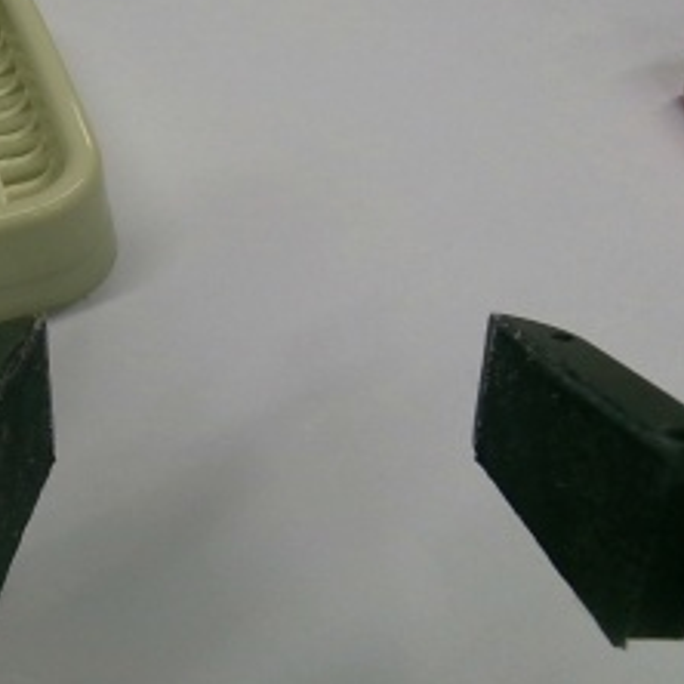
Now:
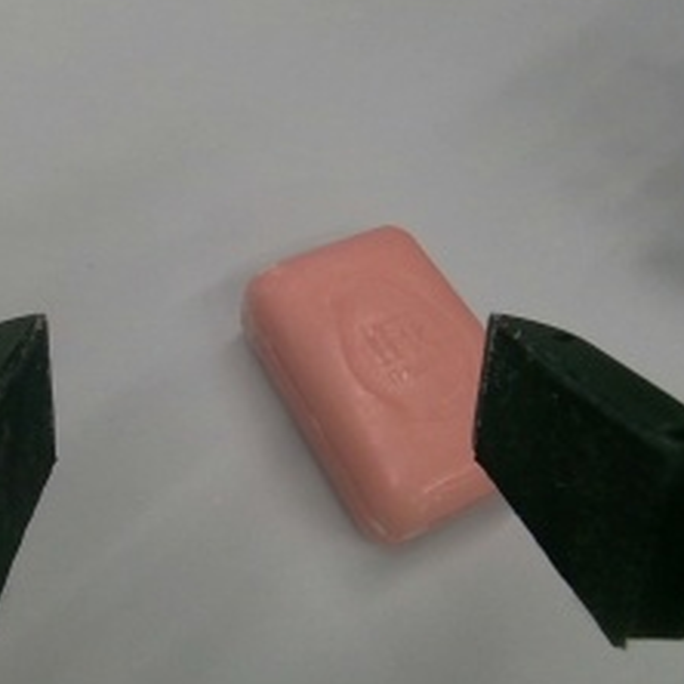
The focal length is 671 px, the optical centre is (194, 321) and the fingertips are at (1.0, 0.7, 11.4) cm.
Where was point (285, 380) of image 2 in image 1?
out of view
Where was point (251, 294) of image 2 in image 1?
out of view
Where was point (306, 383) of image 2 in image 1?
out of view
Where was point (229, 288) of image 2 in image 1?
[662, 66]
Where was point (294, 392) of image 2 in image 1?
out of view
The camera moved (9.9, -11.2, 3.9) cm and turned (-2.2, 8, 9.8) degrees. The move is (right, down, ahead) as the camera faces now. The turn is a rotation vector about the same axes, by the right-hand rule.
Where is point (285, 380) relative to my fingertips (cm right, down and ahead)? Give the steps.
Same point in image 1: out of view, so can't triangulate
Depth ≈ 17.6 cm
Right of the camera = (x - centre x) × depth / focal length = (285 - 194) × 17.6 / 671 = 2.4 cm
Down from the camera = (y - centre y) × depth / focal length = (380 - 321) × 17.6 / 671 = 1.5 cm
Offset = (right, down, depth) - fingertips = (2.4, 1.5, 17.6) - (1.0, 0.7, 11.4) = (1.4, 0.8, 6.2) cm
Between the fingers? no
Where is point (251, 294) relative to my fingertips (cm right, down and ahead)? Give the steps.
Same point in image 1: out of view, so can't triangulate
Depth ≈ 18.1 cm
Right of the camera = (x - centre x) × depth / focal length = (251 - 194) × 18.1 / 671 = 1.5 cm
Down from the camera = (y - centre y) × depth / focal length = (294 - 321) × 18.1 / 671 = -0.7 cm
Offset = (right, down, depth) - fingertips = (1.5, -0.7, 18.1) - (1.0, 0.7, 11.4) = (0.5, -1.4, 6.7) cm
Between the fingers? no
